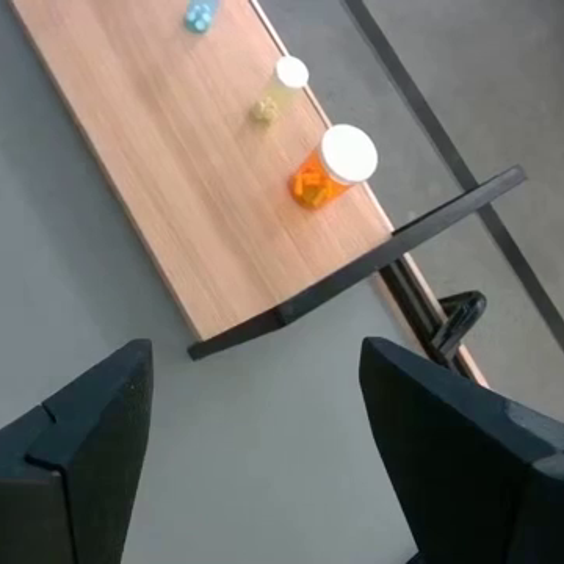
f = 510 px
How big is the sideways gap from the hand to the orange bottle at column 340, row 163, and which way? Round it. right 3 inches
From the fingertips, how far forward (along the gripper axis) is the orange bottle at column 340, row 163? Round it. 11 inches
